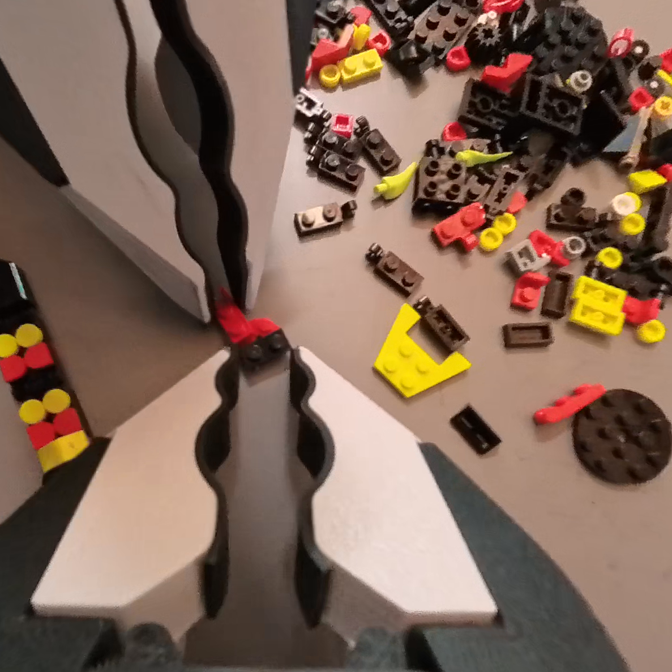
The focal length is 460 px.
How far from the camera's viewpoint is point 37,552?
0.060 metres

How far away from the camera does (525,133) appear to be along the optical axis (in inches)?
7.54

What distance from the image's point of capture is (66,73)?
91 mm

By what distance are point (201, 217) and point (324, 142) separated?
53 millimetres

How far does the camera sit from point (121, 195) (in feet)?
0.354

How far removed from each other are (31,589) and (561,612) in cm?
7.5

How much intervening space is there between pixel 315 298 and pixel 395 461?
8.9cm

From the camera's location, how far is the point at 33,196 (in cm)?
16.0

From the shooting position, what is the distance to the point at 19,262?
152mm

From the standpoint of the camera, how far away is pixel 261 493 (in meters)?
0.145

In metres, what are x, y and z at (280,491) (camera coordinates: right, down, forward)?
(-0.019, 0.053, 0.147)

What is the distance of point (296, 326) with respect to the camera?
0.536ft

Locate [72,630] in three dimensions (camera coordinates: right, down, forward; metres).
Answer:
(-0.035, 0.039, 0.051)

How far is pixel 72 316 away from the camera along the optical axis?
0.150m

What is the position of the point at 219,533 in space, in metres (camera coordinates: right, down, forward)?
(-0.019, 0.032, 0.069)

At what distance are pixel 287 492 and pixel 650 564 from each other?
123mm
